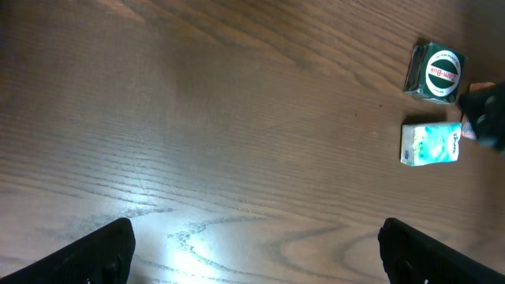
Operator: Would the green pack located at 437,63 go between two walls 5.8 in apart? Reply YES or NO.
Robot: YES
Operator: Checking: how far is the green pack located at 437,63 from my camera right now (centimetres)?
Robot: 31.4
